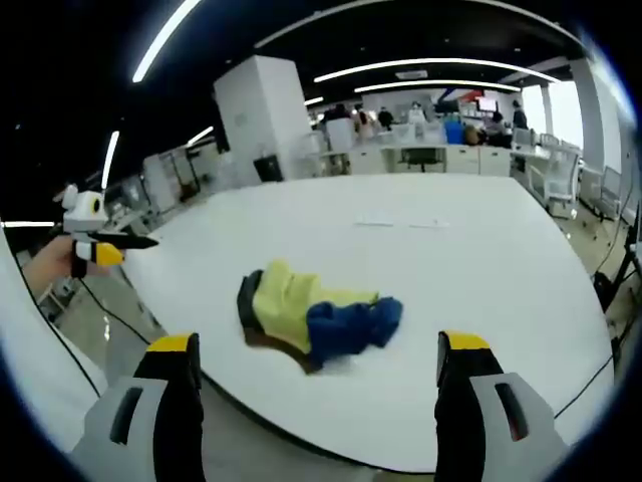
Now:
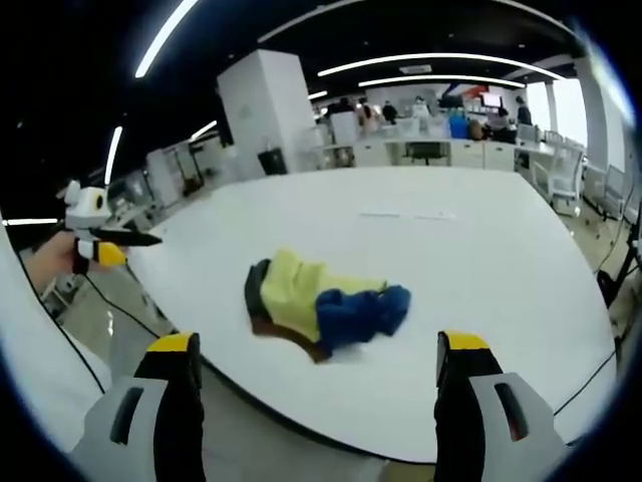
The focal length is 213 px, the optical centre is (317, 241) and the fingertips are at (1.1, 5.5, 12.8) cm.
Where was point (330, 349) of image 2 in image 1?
[321, 361]
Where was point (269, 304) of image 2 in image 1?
[261, 316]
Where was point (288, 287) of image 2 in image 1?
[279, 299]
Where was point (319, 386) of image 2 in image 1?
[311, 396]
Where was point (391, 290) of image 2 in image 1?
[383, 302]
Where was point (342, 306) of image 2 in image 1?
[333, 320]
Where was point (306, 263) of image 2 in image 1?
[298, 275]
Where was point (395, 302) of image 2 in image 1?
[387, 315]
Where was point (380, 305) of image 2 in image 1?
[371, 318]
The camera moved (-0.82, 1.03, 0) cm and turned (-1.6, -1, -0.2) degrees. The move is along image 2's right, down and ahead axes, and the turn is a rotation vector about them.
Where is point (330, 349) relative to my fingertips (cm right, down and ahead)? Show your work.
Same point in image 1: (321, 361)
Lens distortion: too large to triangulate
Estimated depth ≈ 28.0 cm
Right of the camera ≈ 1.9 cm
Down from the camera ≈ 15.7 cm
Offset = (right, down, depth) - fingertips = (1.9, 15.7, 28.0) - (1.1, 5.5, 12.8) = (0.8, 10.2, 15.2) cm
Between the fingers? no
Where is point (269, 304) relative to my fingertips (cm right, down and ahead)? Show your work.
Same point in image 1: (261, 316)
Lens distortion: small
Corrected for the turn = (261, 316) rotated by (1.6, 1, 0.2) degrees = (265, 309)
Parallax in y = 309 - 304 = 5 px, too small to triangulate
Estimated depth ≈ 34.5 cm
Right of the camera ≈ -8.2 cm
Down from the camera ≈ 10.7 cm
Offset = (right, down, depth) - fingertips = (-8.2, 10.7, 34.5) - (1.1, 5.5, 12.8) = (-9.3, 5.2, 21.7) cm
Between the fingers? no
